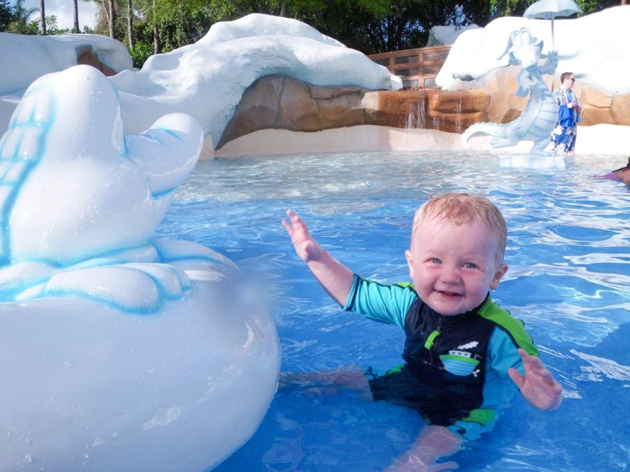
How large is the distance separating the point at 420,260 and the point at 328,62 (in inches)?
468

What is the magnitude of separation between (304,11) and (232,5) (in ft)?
8.56

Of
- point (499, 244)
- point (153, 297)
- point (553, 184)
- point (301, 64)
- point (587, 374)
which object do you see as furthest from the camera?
point (301, 64)

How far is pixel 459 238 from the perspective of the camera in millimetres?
1696

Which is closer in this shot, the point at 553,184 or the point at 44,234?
the point at 44,234

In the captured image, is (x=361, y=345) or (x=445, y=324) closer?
(x=445, y=324)

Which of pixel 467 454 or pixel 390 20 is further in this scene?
pixel 390 20

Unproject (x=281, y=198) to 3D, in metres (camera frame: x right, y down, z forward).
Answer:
(-0.33, -0.37, 6.25)

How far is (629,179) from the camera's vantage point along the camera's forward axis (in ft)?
21.5

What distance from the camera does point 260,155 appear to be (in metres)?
12.2

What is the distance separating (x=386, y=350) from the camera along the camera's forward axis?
2.57 m

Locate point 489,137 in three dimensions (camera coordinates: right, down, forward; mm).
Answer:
(3523, -1982, 12805)

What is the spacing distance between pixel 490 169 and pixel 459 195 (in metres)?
7.05

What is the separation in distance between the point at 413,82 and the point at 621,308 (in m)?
15.4

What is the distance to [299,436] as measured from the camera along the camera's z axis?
186 centimetres

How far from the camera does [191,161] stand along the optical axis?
1.97 metres

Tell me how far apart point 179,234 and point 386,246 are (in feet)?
5.22

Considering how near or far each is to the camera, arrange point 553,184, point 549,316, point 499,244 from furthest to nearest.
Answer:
point 553,184 > point 549,316 > point 499,244

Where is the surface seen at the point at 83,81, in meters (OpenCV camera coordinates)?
(-0.63, -0.42, 1.73)

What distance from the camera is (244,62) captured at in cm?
1234

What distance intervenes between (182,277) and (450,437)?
850 mm

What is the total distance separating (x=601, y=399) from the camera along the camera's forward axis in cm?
208

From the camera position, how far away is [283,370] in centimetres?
234
